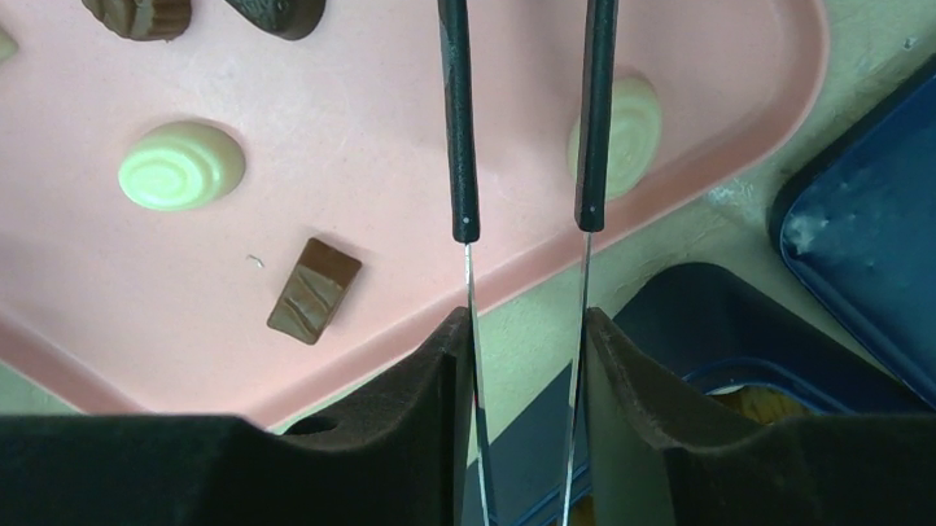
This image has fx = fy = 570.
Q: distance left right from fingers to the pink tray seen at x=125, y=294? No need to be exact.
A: 6 inches to the left
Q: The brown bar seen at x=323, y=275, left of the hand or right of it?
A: left
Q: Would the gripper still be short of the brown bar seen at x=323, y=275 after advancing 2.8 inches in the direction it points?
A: no
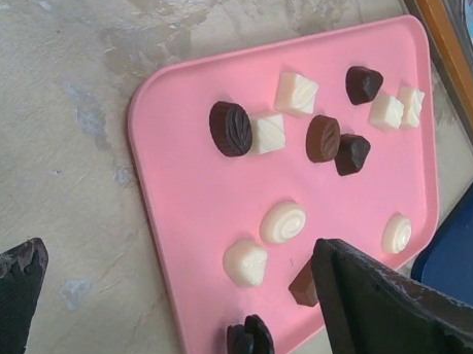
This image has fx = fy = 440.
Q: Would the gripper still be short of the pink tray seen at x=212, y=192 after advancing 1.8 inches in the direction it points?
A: yes
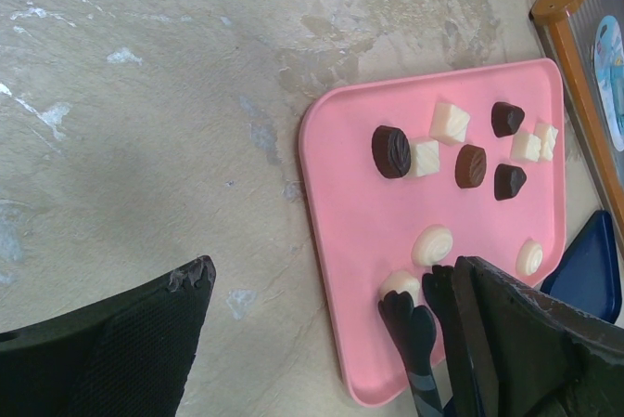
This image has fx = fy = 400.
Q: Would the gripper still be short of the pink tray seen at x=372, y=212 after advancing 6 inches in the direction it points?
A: no
